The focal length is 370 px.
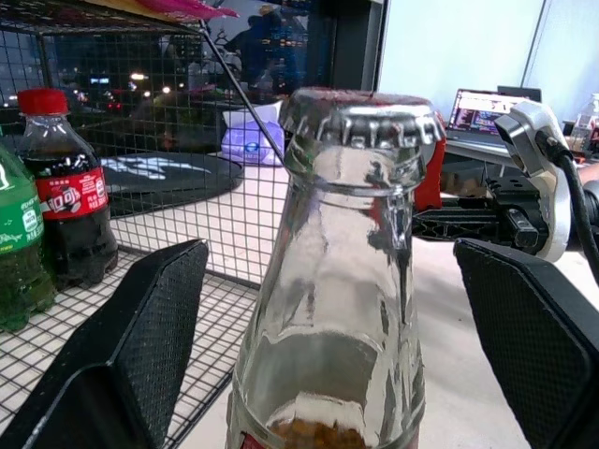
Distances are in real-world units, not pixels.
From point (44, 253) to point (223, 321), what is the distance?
0.488 ft

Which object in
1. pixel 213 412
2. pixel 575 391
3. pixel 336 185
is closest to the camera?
pixel 575 391

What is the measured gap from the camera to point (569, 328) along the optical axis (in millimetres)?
60

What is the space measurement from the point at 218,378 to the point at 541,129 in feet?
0.848

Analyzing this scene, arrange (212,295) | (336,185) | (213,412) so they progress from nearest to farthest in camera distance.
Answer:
(336,185)
(213,412)
(212,295)

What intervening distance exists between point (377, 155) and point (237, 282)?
0.981 ft

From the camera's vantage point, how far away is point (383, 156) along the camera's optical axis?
7.6 cm

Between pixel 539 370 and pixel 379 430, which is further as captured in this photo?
pixel 379 430

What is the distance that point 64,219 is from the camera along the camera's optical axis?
0.289m

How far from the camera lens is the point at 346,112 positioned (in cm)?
7.1

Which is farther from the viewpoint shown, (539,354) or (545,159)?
(545,159)

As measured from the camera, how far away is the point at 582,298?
2.63 inches

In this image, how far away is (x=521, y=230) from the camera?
0.232 m

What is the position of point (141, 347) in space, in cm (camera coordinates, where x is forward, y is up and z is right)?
(6.2, -2.1, -2.7)

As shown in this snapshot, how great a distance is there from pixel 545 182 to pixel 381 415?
0.695ft

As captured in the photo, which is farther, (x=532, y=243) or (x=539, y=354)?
(x=532, y=243)

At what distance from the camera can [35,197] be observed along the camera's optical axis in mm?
256

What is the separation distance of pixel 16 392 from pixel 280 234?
0.234 meters

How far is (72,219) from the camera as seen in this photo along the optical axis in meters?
0.292

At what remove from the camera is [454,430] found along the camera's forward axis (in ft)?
0.700

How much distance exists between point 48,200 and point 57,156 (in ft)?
0.113

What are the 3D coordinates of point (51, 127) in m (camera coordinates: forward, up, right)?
(0.275, 0.073, -0.187)

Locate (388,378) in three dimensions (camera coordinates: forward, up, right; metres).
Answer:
(0.093, -0.039, 0.022)
